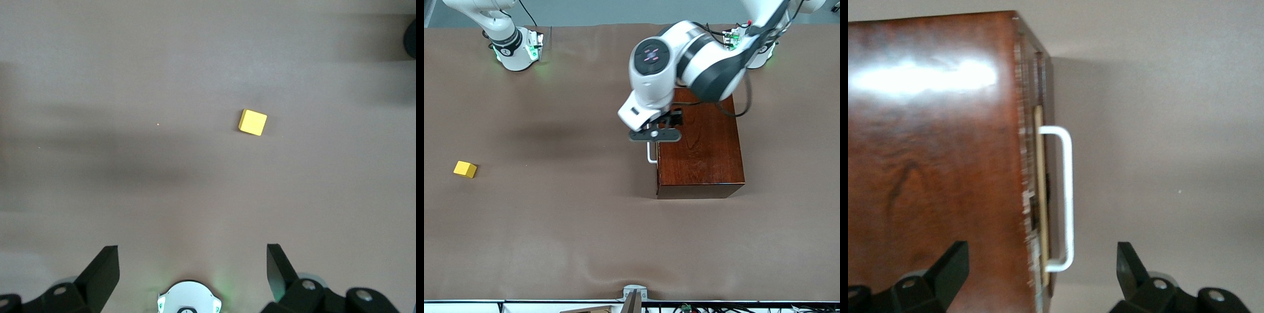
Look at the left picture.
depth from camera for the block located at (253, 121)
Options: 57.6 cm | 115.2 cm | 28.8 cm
57.6 cm
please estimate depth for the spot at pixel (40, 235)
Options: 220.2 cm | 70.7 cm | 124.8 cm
70.7 cm
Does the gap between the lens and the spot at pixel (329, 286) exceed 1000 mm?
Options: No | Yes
No
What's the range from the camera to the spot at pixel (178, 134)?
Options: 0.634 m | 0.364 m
0.634 m
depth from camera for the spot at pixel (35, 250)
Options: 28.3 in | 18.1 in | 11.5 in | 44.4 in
28.3 in
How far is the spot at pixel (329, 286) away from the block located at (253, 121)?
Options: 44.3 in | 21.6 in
21.6 in
